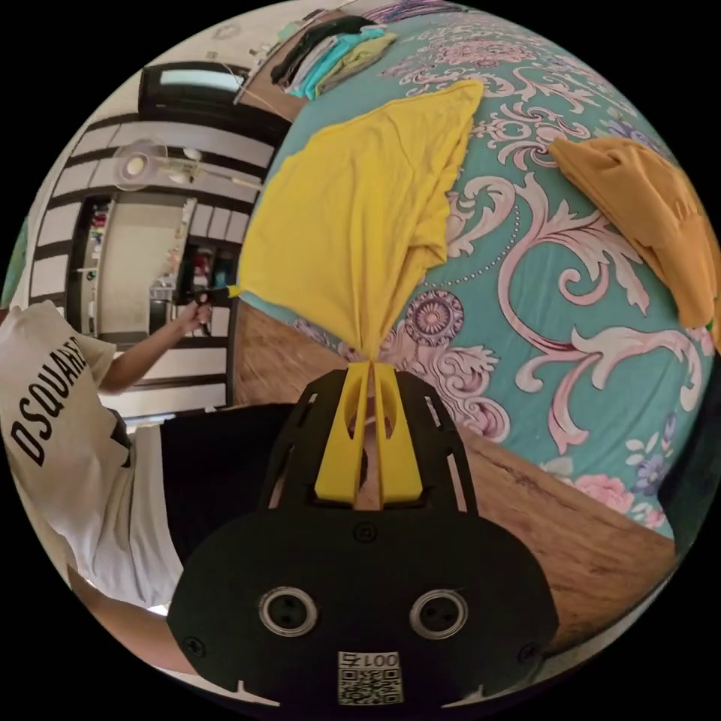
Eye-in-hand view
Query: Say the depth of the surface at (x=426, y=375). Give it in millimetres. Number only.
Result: 196
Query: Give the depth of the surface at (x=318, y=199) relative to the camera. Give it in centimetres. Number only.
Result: 28.2
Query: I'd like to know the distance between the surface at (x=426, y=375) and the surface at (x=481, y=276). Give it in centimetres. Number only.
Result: 10.3
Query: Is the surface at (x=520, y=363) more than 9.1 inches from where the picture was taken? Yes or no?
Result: No
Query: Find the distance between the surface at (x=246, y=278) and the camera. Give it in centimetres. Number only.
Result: 46.5
